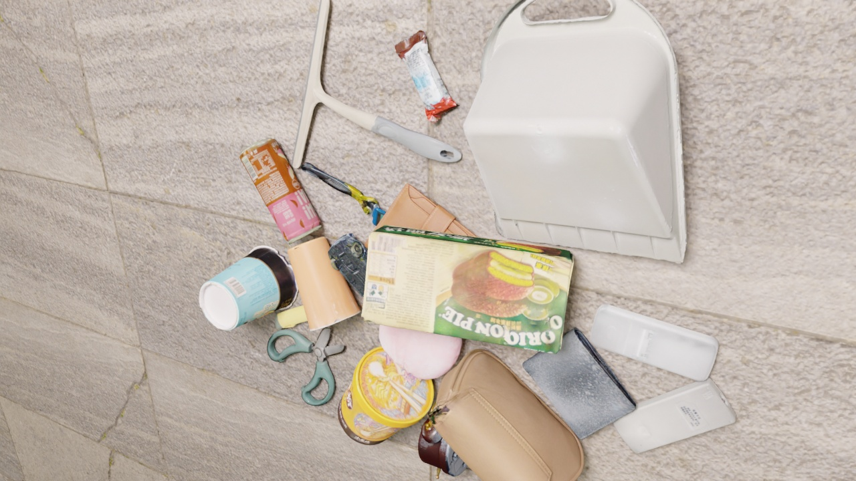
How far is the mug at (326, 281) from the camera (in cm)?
89.1
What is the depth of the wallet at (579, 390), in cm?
76.8
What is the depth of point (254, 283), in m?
0.89
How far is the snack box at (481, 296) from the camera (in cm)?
73.3
